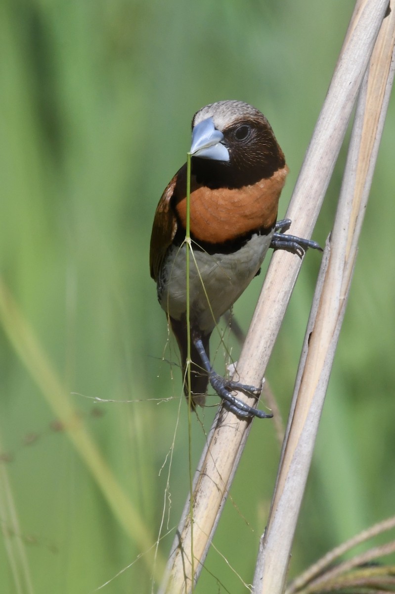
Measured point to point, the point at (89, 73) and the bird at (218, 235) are 7.3 cm apart.
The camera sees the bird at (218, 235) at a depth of 35.8 cm.
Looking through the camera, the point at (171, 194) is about 36.6 cm away.
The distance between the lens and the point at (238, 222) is 35.5 cm.
